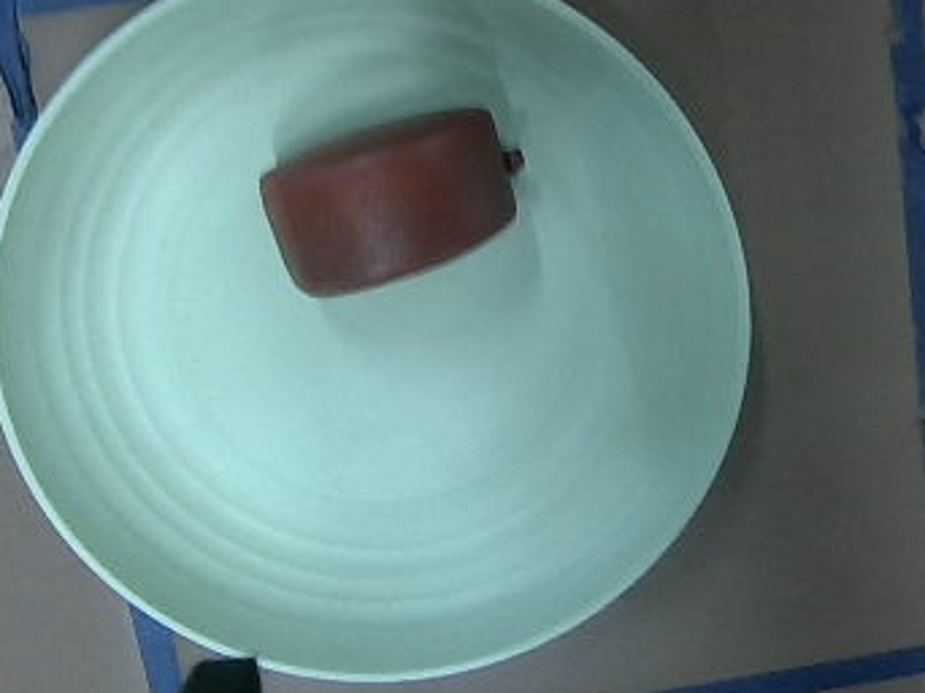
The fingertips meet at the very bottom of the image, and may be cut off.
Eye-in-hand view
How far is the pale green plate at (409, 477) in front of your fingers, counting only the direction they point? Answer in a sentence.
Measured along the approach axis, the fingertips are short of the pale green plate at (409, 477) by 0.199 meters.

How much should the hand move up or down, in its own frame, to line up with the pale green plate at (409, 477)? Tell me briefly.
Move the gripper 0.033 meters down.

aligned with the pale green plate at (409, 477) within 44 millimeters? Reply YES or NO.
NO

